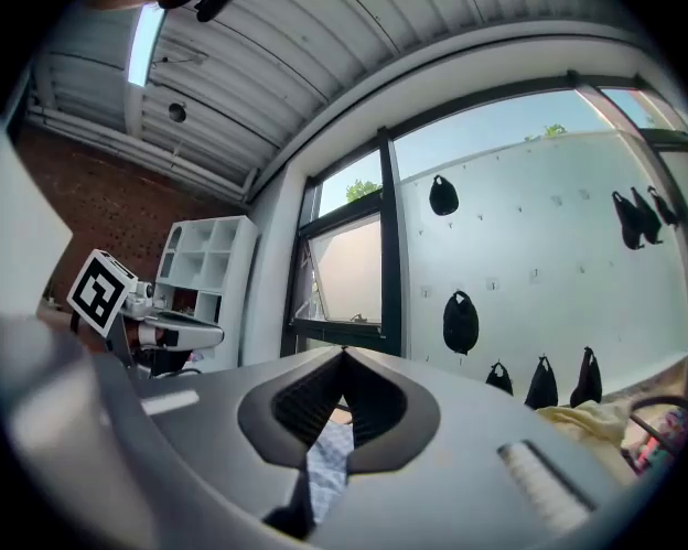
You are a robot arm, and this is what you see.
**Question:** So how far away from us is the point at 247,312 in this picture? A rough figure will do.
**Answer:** I'd say 1245 millimetres.

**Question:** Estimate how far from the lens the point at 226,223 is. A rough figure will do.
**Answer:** That's 1241 millimetres.

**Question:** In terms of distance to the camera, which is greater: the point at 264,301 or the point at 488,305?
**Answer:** The point at 264,301, it's more distant.

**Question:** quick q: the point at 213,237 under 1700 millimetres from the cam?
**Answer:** yes

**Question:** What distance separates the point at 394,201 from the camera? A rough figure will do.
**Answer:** Around 840 millimetres.

